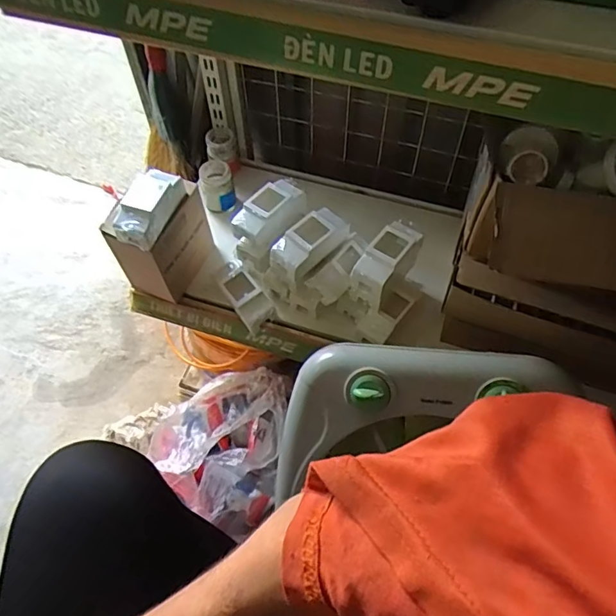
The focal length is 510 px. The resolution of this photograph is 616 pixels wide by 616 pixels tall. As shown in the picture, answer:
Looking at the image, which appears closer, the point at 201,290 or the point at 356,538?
the point at 356,538

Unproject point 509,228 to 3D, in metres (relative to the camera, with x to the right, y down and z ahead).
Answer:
(0.185, -0.073, 0.469)

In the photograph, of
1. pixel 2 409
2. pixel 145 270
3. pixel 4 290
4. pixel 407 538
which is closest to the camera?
pixel 407 538

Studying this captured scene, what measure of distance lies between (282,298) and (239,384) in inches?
5.71

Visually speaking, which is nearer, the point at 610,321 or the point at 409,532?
the point at 409,532

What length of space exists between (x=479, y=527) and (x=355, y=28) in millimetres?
331

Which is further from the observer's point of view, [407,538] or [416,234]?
[416,234]

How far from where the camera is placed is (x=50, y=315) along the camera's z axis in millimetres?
1275

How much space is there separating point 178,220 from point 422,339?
0.365 metres

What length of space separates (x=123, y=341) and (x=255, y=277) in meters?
0.628

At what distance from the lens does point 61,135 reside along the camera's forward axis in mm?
1819

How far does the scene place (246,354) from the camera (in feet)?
2.864

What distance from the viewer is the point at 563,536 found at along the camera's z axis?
0.144m

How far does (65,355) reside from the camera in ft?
3.895

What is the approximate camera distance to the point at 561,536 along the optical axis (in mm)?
144

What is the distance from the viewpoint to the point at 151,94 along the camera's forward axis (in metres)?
0.925

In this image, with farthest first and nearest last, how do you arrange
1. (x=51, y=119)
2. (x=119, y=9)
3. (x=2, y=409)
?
(x=51, y=119) → (x=2, y=409) → (x=119, y=9)

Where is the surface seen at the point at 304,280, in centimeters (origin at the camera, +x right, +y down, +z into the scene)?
(-0.5, -3.6, 66.5)

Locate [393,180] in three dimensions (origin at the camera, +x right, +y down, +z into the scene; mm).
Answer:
(152, -226, 906)

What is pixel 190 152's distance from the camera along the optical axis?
1028mm

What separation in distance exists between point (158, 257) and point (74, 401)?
0.635 meters

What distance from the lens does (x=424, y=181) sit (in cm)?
87.7

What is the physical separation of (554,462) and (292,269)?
19.23 inches
